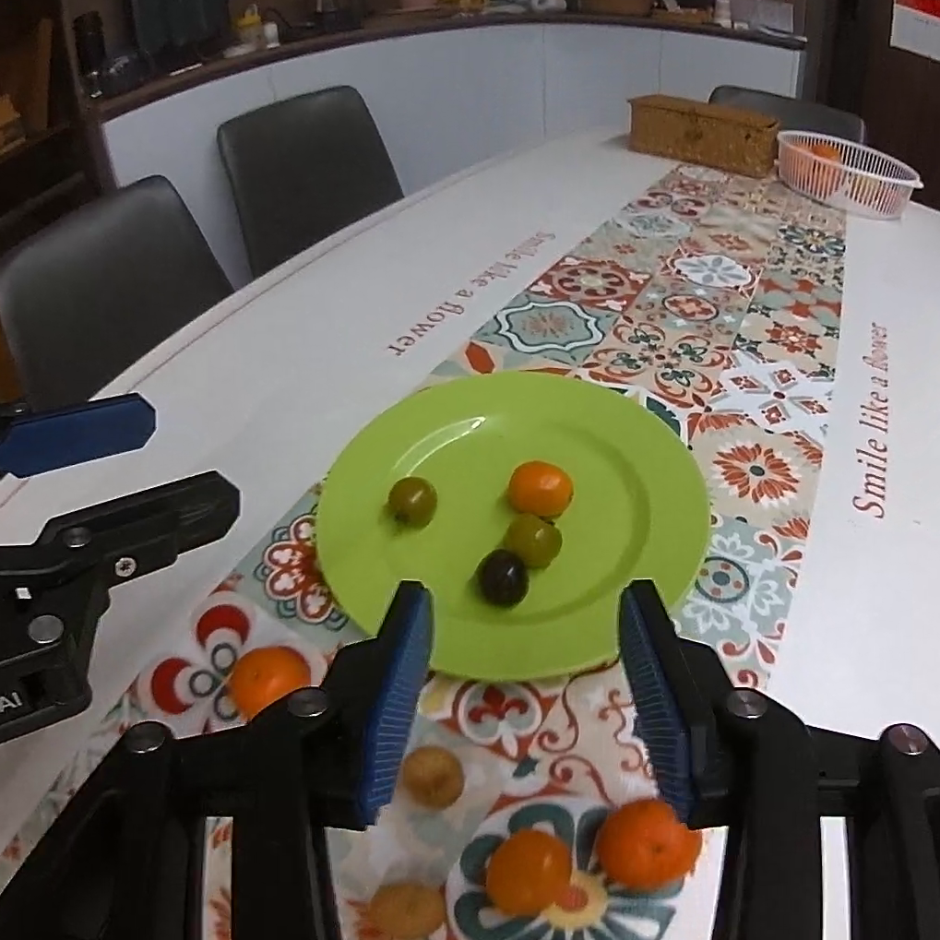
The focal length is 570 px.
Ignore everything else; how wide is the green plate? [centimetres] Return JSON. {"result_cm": 21.7}
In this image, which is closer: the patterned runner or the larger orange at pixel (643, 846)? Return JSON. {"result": "larger orange"}
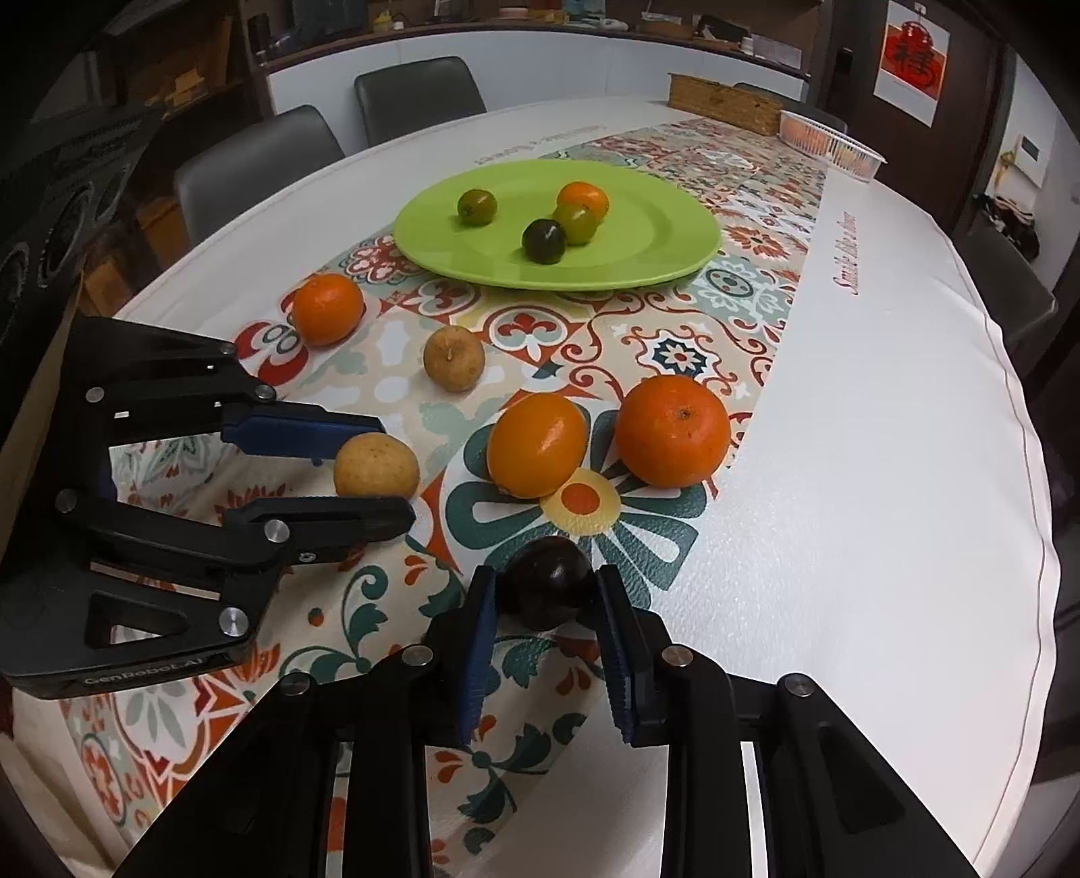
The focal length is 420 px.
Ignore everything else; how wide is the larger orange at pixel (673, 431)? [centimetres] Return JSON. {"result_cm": 4.0}
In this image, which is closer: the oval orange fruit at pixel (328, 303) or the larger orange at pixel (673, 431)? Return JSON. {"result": "larger orange"}
